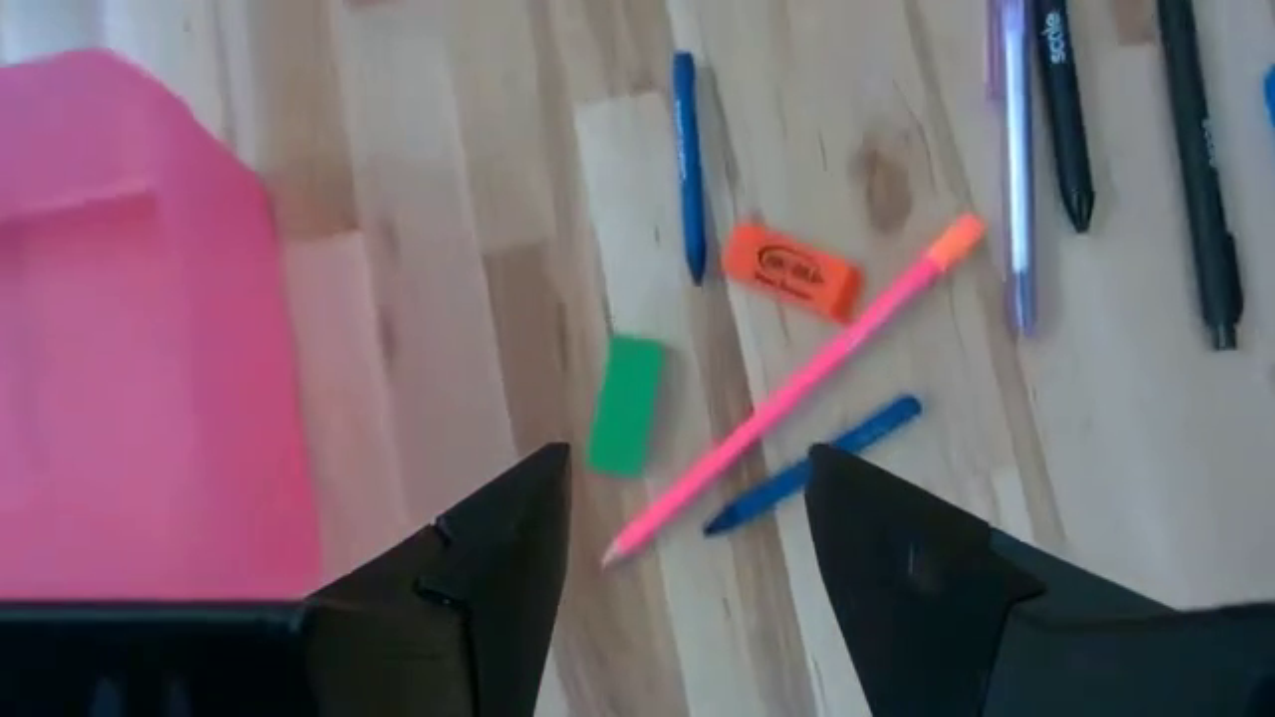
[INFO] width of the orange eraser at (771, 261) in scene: 2.1 cm.
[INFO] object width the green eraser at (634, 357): 2.0 cm.
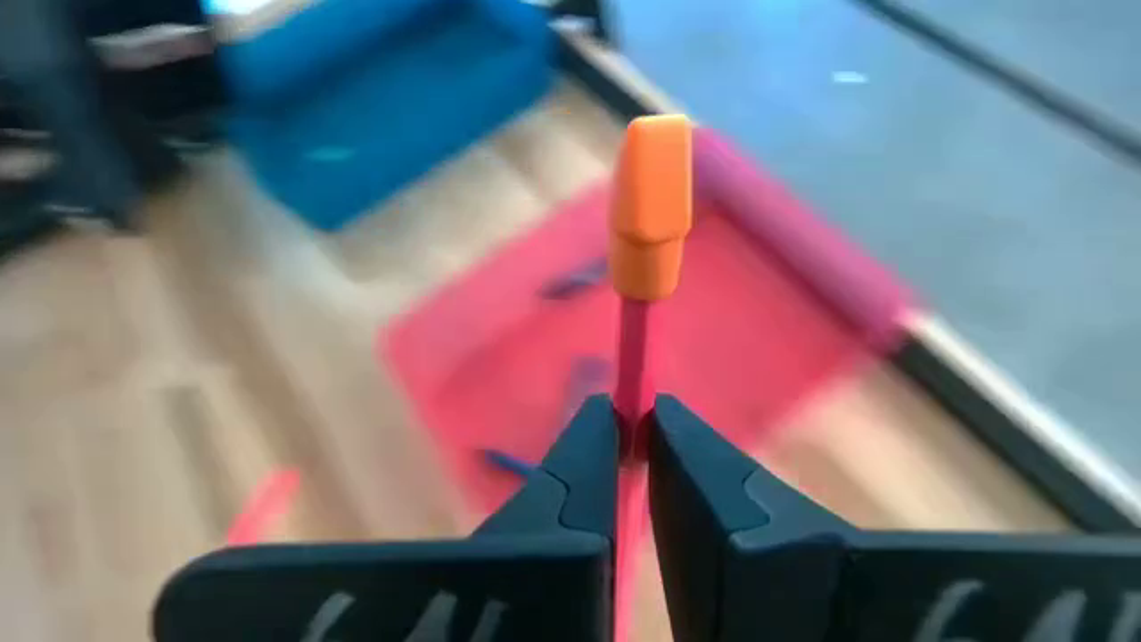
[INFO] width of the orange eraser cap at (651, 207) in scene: 1.1 cm.
